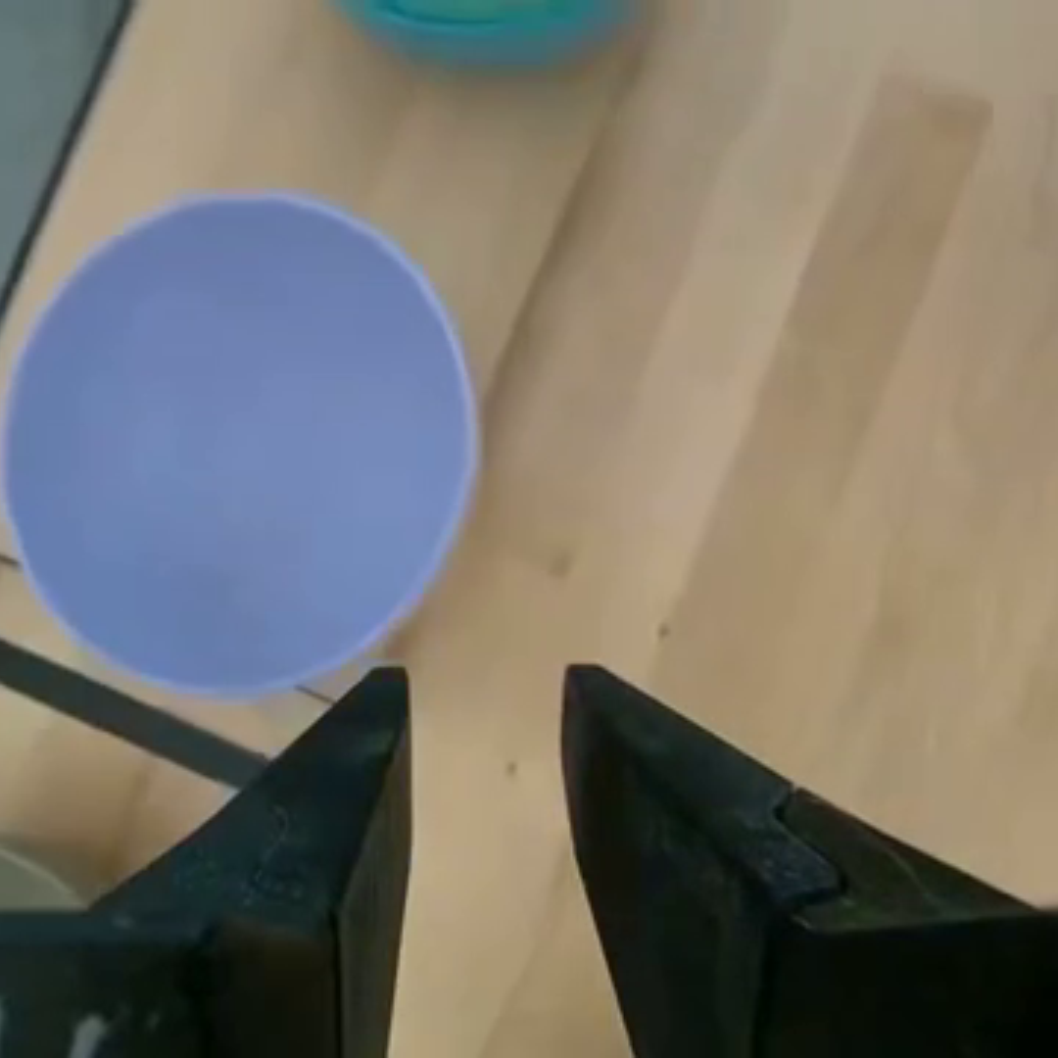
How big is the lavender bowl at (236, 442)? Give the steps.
Physical span ~ 14.7 cm
Edges: (239, 195), (239, 697)
Span in pixels = 697 - 195 = 502 px
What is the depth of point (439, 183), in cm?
36.9
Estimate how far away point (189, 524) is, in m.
0.312
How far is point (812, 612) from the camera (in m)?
0.389
